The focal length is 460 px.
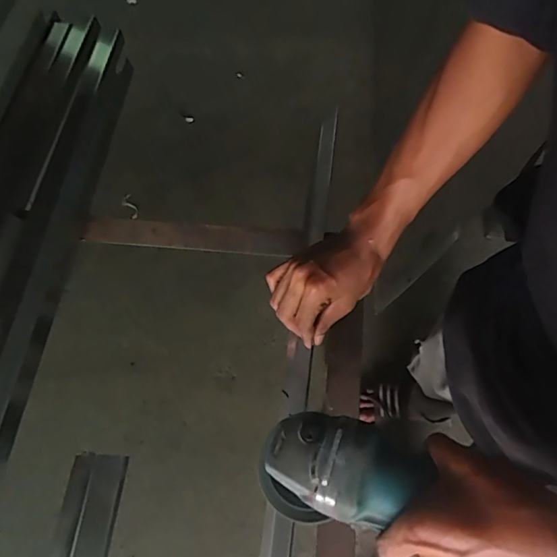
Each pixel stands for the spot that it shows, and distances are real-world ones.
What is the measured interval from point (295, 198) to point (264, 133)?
314 millimetres

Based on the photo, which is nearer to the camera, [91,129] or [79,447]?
[91,129]

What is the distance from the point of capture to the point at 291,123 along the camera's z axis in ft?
5.726

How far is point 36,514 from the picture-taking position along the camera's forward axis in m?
1.202

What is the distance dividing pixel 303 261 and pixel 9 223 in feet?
1.346

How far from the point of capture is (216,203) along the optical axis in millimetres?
1796

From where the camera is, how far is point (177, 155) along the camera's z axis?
158.9cm

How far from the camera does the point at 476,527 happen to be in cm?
27.6

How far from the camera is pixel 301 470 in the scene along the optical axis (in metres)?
0.362

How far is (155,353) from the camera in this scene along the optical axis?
4.621 ft

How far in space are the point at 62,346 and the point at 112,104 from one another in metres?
0.831

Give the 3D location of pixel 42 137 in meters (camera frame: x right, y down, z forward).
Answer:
(-0.344, -0.206, 0.673)

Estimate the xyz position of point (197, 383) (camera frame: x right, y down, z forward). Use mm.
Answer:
(-232, 300, 1322)

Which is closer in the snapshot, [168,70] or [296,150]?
[168,70]

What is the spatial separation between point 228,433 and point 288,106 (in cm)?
117.3

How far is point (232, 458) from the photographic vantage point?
48.96 inches

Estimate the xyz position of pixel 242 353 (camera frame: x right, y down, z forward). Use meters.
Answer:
(-0.106, 0.220, 1.353)

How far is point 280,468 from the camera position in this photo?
1.215 feet

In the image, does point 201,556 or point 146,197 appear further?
point 146,197

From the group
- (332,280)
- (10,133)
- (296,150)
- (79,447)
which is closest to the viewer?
(332,280)

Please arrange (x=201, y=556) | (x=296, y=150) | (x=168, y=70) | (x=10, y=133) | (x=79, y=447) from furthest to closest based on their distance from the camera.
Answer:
(x=296, y=150) > (x=168, y=70) > (x=79, y=447) > (x=201, y=556) > (x=10, y=133)

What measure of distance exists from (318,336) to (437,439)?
19.2 centimetres

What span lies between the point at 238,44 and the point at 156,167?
53.4 cm
